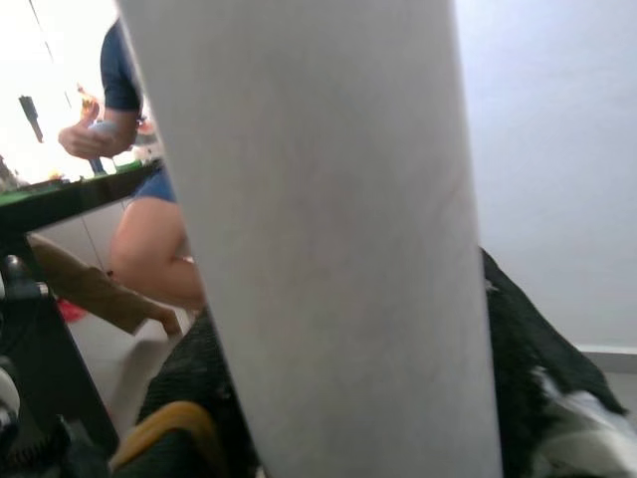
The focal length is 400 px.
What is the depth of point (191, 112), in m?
0.061
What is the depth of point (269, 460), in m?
0.065
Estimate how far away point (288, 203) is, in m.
0.061
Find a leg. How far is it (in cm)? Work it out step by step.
Pixel: (149, 238)
Edges: (112, 269), (177, 250)
Apparent size = √((177 - 112)² + (269 - 250)²) = 68 px
True size ≈ 14.7 cm
Distance = focal length · true size / apparent size = 400 · 14.7 / 68 = 86.5 cm
